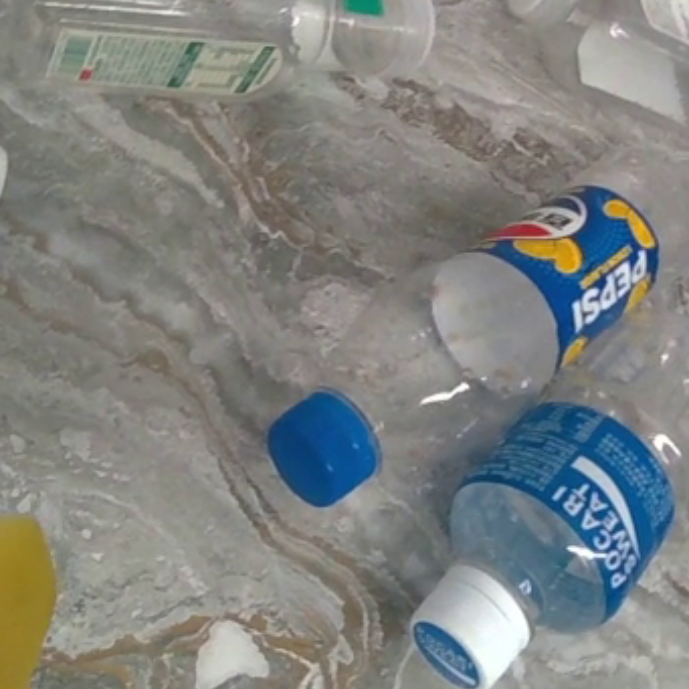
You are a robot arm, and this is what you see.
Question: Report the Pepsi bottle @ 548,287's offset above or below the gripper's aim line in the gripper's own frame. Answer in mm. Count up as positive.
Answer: -53

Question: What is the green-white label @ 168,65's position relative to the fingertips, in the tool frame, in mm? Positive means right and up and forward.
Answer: [-90, 18, 198]

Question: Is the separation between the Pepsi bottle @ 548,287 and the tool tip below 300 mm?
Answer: Yes

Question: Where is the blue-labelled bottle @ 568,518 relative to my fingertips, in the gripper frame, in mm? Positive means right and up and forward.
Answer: [40, -98, 112]

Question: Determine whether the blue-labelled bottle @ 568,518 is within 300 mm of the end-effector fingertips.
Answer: Yes

